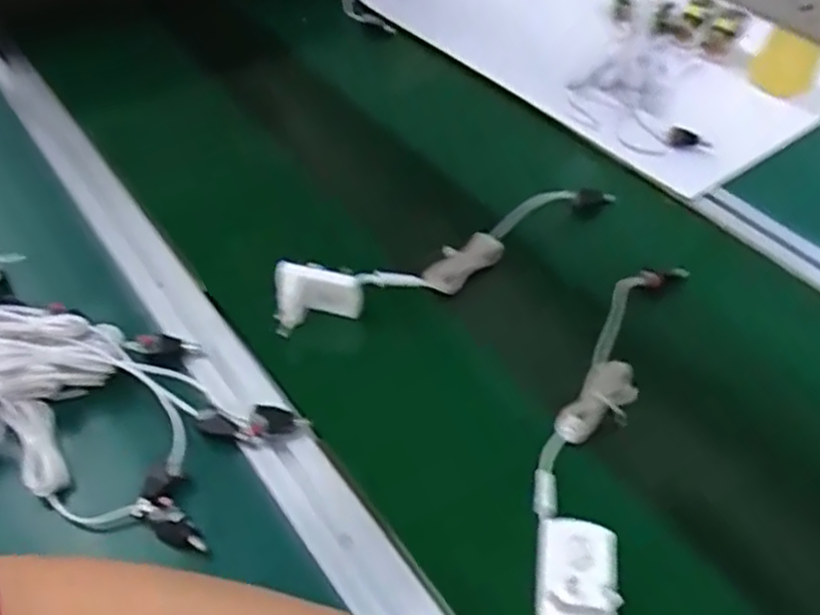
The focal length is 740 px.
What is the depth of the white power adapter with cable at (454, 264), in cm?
59.5
